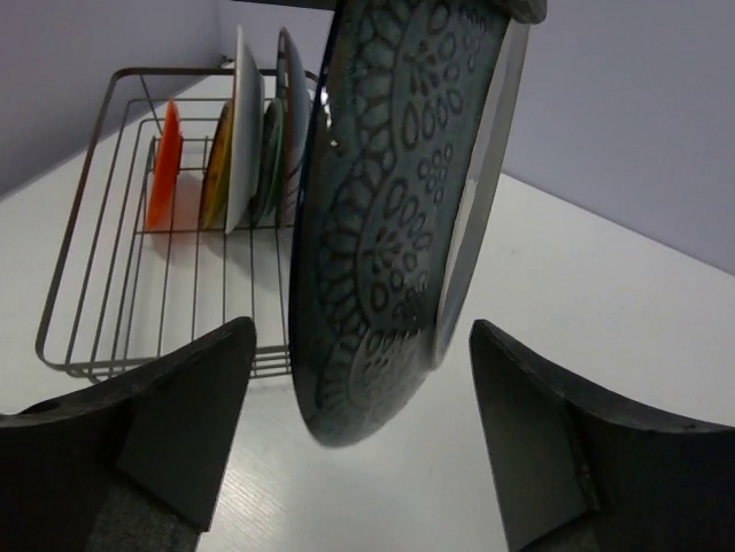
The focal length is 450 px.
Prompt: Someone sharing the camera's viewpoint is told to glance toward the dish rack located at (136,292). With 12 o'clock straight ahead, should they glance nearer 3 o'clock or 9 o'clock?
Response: 9 o'clock

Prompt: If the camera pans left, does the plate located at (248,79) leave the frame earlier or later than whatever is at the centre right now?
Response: later

